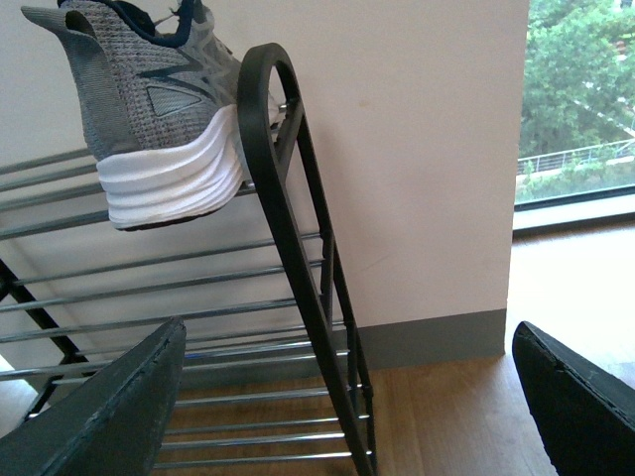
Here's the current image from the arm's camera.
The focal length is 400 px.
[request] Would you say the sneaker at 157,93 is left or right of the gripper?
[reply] It's left for the sneaker at 157,93.
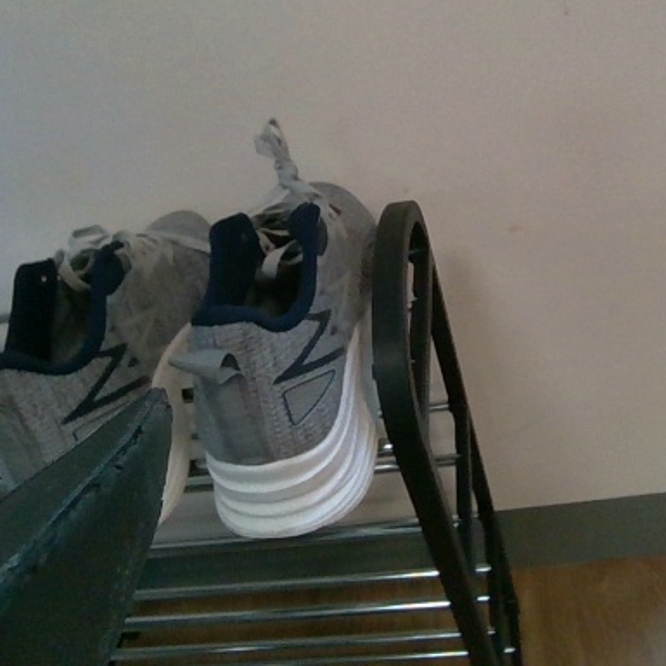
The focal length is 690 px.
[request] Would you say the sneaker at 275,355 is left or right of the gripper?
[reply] It's left for the sneaker at 275,355.
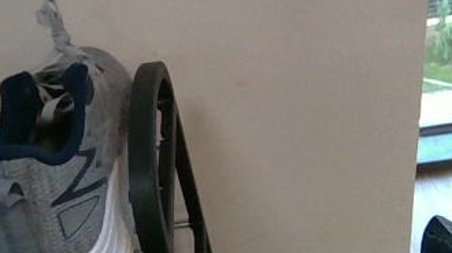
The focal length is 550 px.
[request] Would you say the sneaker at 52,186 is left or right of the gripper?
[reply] It's left for the sneaker at 52,186.
